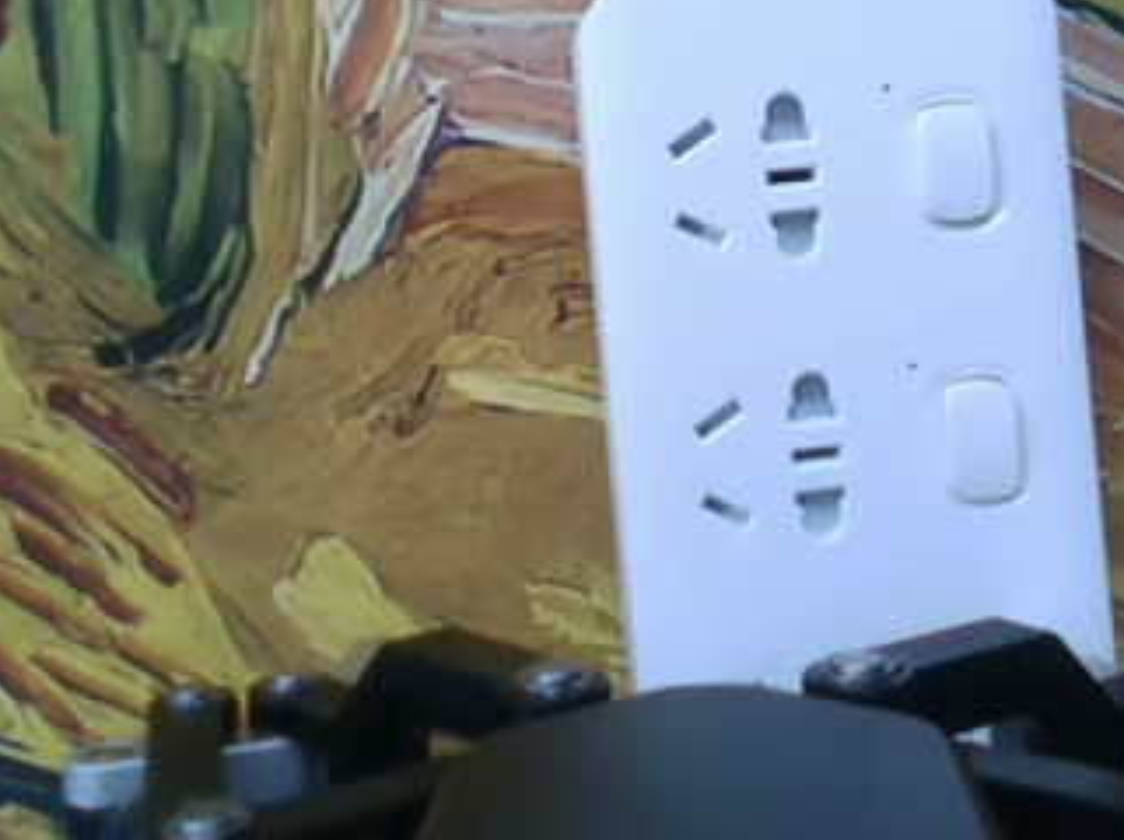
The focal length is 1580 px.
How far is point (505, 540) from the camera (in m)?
0.256
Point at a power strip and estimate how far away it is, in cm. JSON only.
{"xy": [828, 162], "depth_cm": 23.1}
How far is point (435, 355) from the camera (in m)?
0.254
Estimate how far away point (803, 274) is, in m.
0.231
